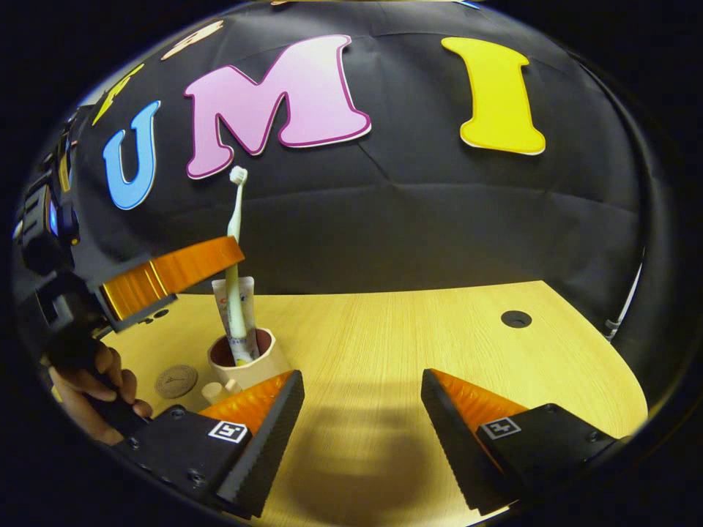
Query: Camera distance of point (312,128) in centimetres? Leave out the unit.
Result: 32.0
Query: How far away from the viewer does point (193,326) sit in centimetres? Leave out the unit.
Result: 43.2
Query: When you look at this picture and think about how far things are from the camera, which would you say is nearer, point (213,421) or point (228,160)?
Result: point (213,421)
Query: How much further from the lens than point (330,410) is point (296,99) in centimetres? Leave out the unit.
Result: 7.9
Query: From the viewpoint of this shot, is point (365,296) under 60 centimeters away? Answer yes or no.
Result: Yes.
